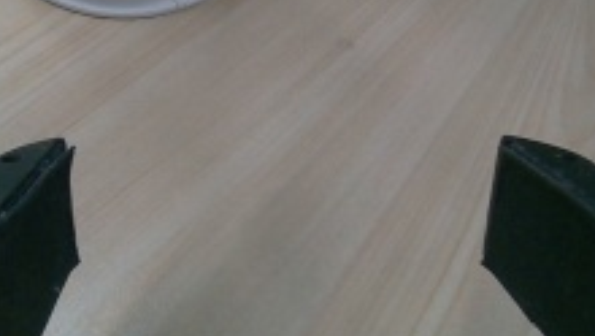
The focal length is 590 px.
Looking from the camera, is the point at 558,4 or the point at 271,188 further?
the point at 558,4

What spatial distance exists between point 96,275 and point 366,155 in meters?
0.087

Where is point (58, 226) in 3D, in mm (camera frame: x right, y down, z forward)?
(-37, 9, 88)

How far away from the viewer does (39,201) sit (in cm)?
7.9

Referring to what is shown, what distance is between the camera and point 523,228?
94 millimetres

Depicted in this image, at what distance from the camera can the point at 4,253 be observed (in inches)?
2.71

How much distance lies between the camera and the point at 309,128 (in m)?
0.181

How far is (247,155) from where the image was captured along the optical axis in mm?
169

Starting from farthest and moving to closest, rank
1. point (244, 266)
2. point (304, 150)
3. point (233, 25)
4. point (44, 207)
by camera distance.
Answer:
point (233, 25)
point (304, 150)
point (244, 266)
point (44, 207)

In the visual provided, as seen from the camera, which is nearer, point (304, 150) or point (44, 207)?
point (44, 207)

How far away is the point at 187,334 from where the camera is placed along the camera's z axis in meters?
0.134

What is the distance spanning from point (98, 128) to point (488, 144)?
123 millimetres

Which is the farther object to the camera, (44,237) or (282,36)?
(282,36)

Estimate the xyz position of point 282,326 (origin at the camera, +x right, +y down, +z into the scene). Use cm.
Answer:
(-0.4, 3.7, 14.2)

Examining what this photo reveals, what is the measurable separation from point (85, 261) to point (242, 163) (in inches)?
2.03

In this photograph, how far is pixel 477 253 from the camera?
6.73 inches

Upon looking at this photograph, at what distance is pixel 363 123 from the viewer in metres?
0.189

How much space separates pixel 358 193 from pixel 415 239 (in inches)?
0.78

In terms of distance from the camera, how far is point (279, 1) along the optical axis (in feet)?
0.703

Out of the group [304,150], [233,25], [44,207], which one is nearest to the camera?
[44,207]

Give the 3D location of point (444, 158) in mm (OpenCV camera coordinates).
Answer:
(45, -3, 190)

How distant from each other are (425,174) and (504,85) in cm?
6.0

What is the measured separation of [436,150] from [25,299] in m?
0.142
